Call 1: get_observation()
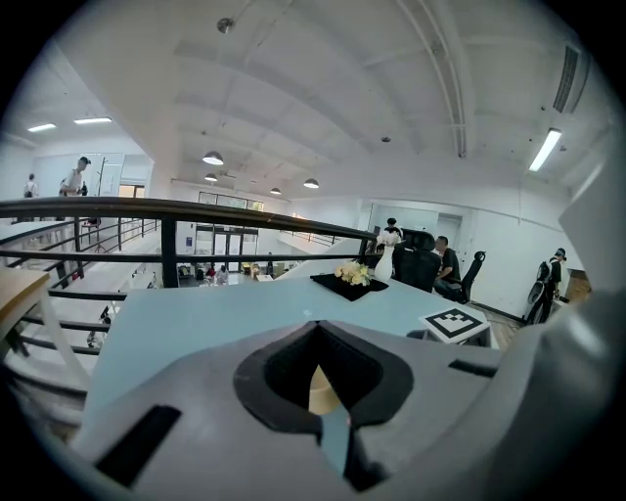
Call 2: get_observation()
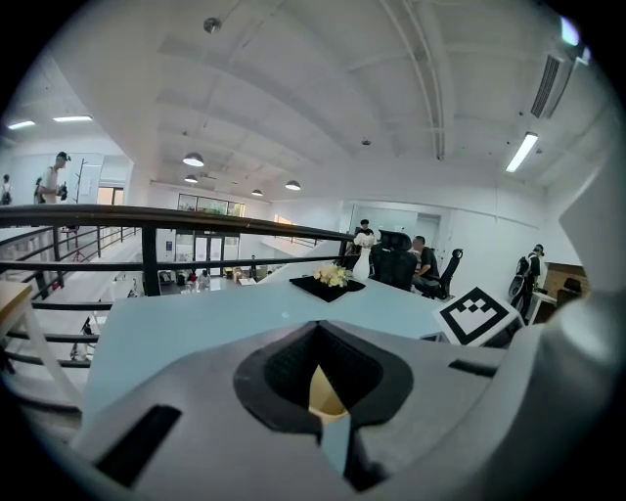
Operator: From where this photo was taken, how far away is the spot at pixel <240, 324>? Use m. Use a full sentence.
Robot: The distance between the lens and the spot at pixel <240, 324> is 0.35 metres.
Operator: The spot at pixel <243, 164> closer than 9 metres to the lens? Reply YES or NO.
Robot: YES
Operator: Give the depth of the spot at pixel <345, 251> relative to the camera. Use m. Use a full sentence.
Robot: The camera is separated from the spot at pixel <345, 251> by 1.49 metres.
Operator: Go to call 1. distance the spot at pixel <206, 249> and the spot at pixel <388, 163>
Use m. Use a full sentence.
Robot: As the crow flies, the spot at pixel <206, 249> to the spot at pixel <388, 163> is 8.54 metres.
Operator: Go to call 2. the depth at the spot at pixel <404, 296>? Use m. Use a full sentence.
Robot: The z-distance from the camera to the spot at pixel <404, 296> is 0.75 metres.
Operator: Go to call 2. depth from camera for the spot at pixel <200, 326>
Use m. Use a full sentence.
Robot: The range from the camera to the spot at pixel <200, 326> is 0.30 metres.
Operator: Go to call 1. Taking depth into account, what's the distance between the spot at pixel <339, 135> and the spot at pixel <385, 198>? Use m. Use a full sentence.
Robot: Measured point to point, the spot at pixel <339, 135> and the spot at pixel <385, 198> are 2.33 metres apart.
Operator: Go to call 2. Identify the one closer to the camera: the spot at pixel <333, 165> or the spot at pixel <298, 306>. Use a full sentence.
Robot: Of the spot at pixel <333, 165> and the spot at pixel <298, 306>, nearest the camera position is the spot at pixel <298, 306>.
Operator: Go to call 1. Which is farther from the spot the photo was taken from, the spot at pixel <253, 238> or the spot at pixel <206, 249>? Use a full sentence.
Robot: Given the spot at pixel <253, 238> and the spot at pixel <206, 249>, the farther one from the lens is the spot at pixel <253, 238>.
